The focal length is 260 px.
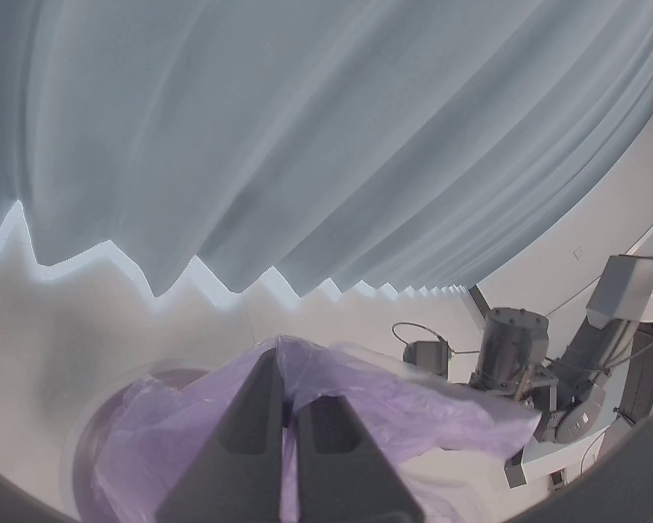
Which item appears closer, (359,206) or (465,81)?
(465,81)

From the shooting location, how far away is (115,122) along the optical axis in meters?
0.215

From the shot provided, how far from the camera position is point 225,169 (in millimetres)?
274

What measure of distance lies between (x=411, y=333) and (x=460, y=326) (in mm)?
726

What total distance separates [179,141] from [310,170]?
0.197 meters

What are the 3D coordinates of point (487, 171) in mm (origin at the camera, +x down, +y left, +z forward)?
(-207, -412, 589)

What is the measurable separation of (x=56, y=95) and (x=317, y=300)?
2.507ft

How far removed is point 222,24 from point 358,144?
0.772ft

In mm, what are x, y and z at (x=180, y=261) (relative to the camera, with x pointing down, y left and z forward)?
(6, 232, 379)

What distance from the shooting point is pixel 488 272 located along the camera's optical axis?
2005 millimetres

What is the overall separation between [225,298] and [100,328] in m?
0.277

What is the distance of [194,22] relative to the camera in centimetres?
18.6

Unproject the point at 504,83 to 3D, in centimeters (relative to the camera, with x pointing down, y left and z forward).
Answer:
(-30.4, -34.3, 36.8)

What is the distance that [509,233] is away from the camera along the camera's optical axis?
118.0 cm

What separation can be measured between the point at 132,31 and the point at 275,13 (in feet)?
0.463

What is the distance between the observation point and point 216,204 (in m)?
0.299

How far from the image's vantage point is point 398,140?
1.105 ft

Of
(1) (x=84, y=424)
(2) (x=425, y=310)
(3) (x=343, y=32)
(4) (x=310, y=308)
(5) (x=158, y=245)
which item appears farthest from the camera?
(2) (x=425, y=310)

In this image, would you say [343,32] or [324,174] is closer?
[343,32]

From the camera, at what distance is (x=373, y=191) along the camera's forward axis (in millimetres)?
522

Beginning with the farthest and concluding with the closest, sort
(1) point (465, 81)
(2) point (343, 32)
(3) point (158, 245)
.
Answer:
(3) point (158, 245) → (1) point (465, 81) → (2) point (343, 32)

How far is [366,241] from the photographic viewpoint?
0.586 metres

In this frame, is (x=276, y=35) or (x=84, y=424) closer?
(x=84, y=424)
